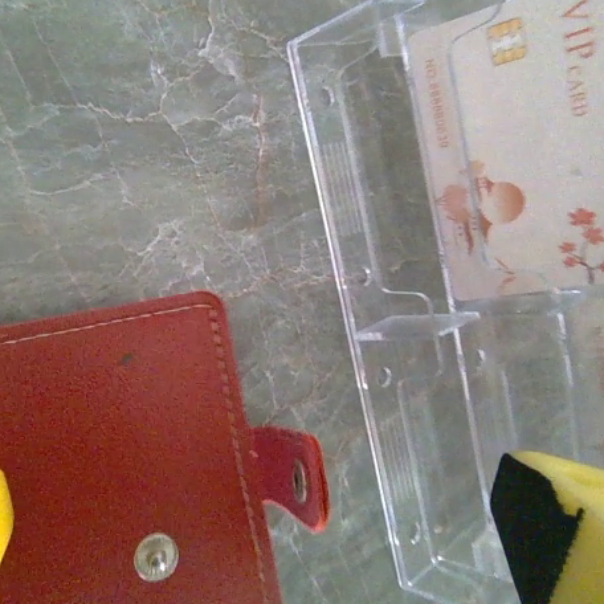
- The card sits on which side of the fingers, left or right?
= right
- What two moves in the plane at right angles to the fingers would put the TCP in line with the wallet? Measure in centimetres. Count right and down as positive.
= -3.8, -0.5
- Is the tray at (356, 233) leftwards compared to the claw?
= no
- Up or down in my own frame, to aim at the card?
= up
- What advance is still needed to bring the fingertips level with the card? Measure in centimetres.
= 8.8
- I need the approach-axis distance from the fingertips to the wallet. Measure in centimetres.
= 0.7
